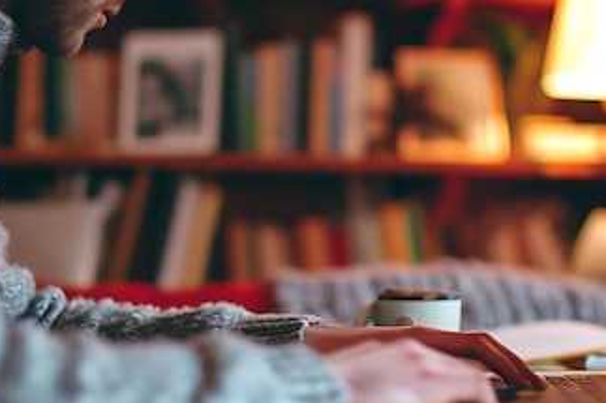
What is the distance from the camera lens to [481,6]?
3344 mm

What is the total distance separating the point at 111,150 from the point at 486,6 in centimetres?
112

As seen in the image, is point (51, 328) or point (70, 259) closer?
point (51, 328)

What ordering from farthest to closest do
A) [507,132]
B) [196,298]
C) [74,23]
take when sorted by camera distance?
[507,132], [196,298], [74,23]

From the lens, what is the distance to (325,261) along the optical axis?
306 cm

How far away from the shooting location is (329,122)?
298cm

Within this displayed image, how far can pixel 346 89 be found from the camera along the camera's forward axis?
299 centimetres

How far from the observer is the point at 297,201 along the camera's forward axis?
10.6 feet

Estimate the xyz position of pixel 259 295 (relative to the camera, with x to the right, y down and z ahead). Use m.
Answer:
(-0.07, 0.16, 2.13)

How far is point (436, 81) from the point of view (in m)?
3.08

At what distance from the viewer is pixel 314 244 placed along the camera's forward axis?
3046mm

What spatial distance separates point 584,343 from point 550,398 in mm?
375

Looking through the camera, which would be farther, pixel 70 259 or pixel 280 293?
pixel 70 259

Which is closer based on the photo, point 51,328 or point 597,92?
point 51,328

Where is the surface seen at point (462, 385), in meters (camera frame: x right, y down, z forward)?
(0.10, 0.12, 0.80)

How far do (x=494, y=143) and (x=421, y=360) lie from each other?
2.40 m

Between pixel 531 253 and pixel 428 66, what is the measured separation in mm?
554

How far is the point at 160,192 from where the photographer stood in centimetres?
296

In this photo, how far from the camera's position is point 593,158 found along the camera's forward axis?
314 cm

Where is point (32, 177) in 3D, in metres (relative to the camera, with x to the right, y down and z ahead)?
(-0.68, -0.06, 3.07)

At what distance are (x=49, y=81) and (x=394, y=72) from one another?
2.79 feet

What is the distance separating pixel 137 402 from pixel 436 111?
8.14ft

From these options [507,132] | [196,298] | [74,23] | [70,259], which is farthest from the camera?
[507,132]
